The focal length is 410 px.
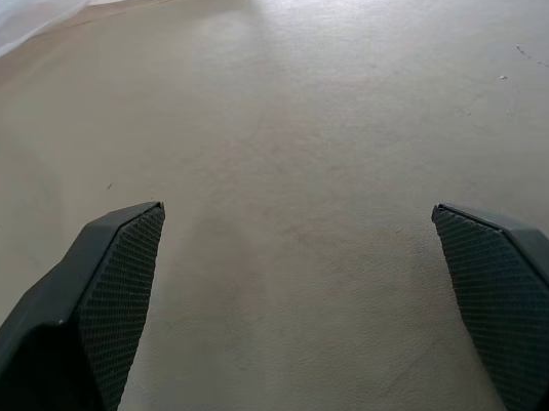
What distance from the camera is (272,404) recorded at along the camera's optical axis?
0.307 feet

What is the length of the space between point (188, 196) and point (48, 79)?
107 mm

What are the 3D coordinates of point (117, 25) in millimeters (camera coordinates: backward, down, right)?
(-201, -92, -79)

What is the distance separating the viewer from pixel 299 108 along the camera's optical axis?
0.151 metres

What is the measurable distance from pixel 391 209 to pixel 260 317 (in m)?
0.049

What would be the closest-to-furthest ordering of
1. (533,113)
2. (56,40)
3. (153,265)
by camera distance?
(153,265) → (533,113) → (56,40)

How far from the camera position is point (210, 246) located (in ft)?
0.394

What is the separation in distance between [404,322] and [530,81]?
10.3 cm

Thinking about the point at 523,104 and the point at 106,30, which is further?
the point at 106,30

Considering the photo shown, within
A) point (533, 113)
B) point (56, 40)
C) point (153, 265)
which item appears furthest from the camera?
point (56, 40)

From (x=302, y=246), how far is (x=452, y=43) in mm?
107

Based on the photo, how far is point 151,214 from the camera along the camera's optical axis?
0.305 ft

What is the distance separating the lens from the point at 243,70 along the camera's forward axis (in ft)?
0.553

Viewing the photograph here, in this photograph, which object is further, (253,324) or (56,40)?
(56,40)

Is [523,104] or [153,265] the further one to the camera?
[523,104]

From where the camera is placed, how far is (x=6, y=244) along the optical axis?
0.132 meters

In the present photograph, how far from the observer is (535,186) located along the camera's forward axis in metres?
0.120

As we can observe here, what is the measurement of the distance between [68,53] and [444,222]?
7.35 inches

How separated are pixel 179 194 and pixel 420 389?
0.289 ft

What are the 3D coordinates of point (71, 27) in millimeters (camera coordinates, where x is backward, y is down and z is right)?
(-202, -92, -104)

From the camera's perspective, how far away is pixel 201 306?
10.8cm

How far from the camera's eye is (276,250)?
0.383 feet

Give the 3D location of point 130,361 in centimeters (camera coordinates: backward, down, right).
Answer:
(-8.0, 3.1, -2.8)
